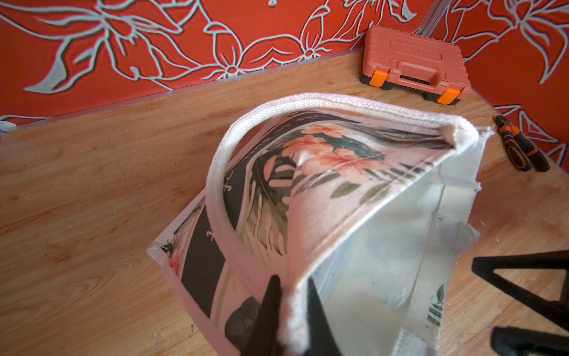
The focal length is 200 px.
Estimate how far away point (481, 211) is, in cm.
40.5
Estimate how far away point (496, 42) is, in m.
0.566
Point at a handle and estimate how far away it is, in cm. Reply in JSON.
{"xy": [522, 140], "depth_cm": 48.5}
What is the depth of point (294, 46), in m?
0.555
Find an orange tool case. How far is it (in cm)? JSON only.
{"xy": [412, 61], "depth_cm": 52.2}
